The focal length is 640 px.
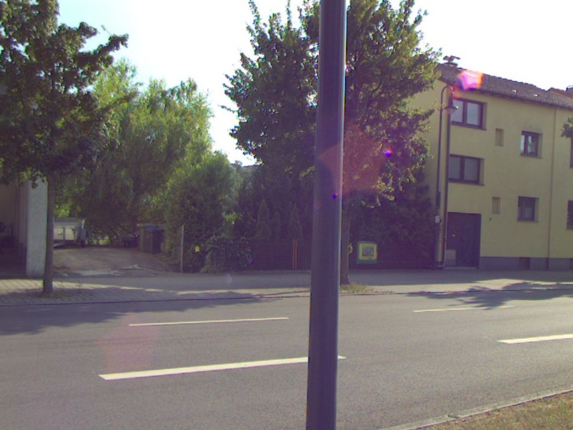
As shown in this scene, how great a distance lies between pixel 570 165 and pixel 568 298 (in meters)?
16.2

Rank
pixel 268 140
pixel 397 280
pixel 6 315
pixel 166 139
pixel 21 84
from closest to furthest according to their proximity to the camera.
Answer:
pixel 6 315 < pixel 21 84 < pixel 268 140 < pixel 397 280 < pixel 166 139

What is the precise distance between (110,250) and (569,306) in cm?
1525

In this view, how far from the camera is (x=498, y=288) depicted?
59.2ft

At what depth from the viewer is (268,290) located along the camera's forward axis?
15718 mm

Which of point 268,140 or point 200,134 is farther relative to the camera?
point 200,134

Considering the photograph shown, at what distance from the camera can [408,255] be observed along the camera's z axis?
25126mm

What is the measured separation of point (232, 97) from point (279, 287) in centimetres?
569

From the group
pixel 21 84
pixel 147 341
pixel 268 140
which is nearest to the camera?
pixel 147 341

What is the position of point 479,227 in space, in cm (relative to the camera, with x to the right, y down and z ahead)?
(801, 48, 2686)

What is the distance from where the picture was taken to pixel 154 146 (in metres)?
27.5

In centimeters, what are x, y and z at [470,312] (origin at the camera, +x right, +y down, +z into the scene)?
(354, 181, 1245)

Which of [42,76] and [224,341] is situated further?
[42,76]

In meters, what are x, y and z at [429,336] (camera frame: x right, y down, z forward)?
(2.09, 1.70, 9.39)

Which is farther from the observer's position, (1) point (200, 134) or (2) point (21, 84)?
(1) point (200, 134)

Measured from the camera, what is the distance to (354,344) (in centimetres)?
856

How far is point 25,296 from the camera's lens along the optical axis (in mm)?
12911

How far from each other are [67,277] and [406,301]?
28.2 ft

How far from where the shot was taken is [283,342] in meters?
8.51

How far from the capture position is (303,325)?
33.7 ft

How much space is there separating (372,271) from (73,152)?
11.5 meters

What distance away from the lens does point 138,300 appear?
1297 cm

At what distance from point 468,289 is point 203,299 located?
26.2 ft
